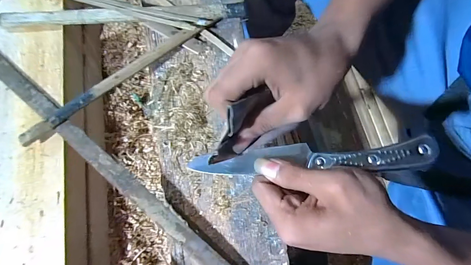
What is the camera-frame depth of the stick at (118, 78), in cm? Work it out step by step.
Edge pixels: (23, 146), (216, 18)
Physical size across the view ~ 27.6 cm
Apparent size = sqrt((216 - 23)**2 + (146 - 18)**2) = 232 px
Focal length ~ 250 px
Depth = focal length * physical size / apparent size = 250 * 27.6 / 232 = 29.7 cm
